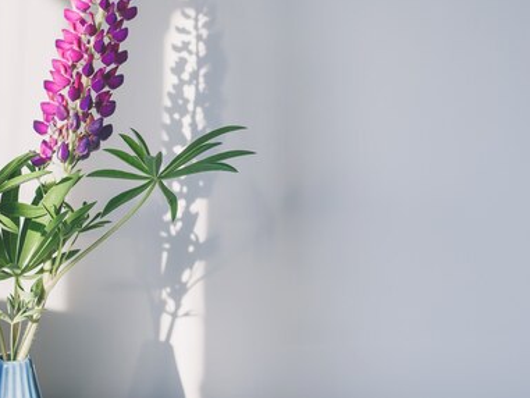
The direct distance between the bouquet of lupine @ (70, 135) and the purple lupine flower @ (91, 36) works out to 0.09 m.
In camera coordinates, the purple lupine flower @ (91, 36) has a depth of 0.96 m.
